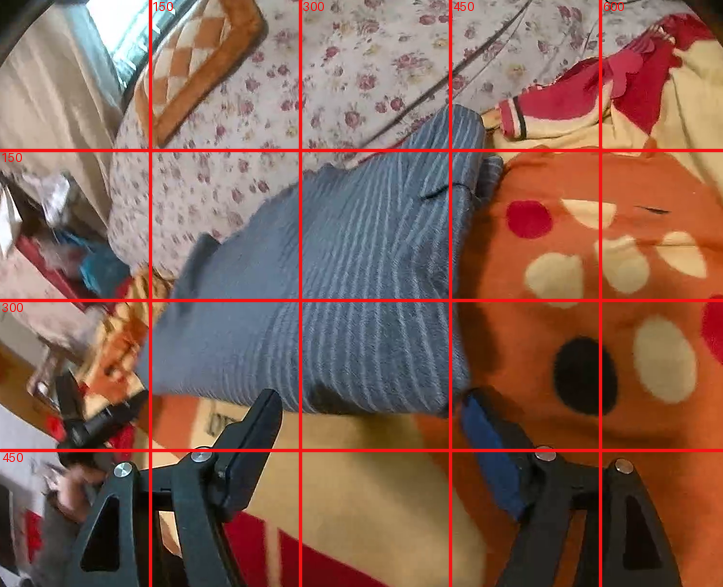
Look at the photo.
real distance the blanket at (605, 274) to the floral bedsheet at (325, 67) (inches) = 18.2
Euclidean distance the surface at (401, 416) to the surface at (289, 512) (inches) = 3.4
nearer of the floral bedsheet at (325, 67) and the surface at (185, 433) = surface at (185, 433)
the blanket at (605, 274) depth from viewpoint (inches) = 3.9
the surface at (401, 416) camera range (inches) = 5.1
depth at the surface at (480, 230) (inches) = 6.5
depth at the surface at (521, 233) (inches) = 5.7
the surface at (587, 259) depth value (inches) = 4.3
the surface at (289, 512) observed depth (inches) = 5.0
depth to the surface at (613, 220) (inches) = 4.3
